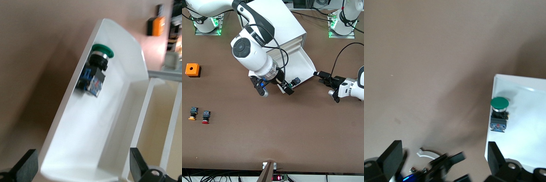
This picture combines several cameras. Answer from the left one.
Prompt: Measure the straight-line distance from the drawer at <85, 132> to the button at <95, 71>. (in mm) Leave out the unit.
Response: 123

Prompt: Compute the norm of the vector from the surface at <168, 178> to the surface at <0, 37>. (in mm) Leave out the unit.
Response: 242

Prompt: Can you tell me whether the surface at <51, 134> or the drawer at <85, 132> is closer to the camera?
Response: surface at <51, 134>

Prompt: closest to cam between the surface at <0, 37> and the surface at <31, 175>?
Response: surface at <31, 175>

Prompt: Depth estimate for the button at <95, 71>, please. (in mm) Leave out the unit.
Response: 237

